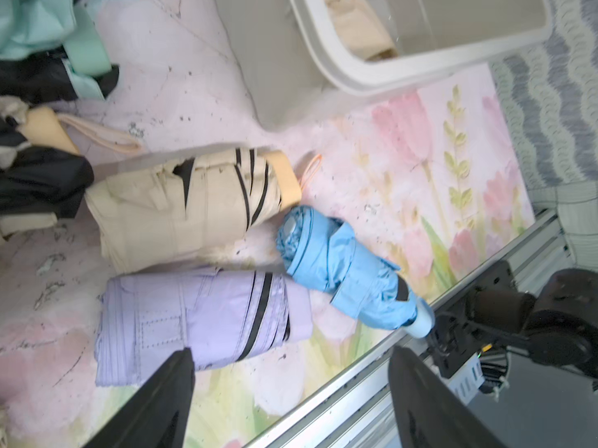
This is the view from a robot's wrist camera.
Of pixel (406, 372) and pixel (138, 55), which lies nearer to the camera?
(A) pixel (138, 55) (B) pixel (406, 372)
(B)
the depth at pixel (488, 131)?
(A) 18.2 in (B) 149.8 in (C) 36.8 in (D) 74.2 in
(A)
Please tell me the depth of pixel (197, 57) as seen from the camera.
(A) 9.8 in (B) 16.0 in
(A)
Does the camera see pixel (363, 74) at a greater distance than pixel (218, 313)?
(A) No (B) Yes
(A)
What is the true 3D distance from pixel (257, 96) to pixel (363, 74)?
(A) 13.0 in (B) 5.3 in (C) 20.4 in (D) 8.3 in
(B)
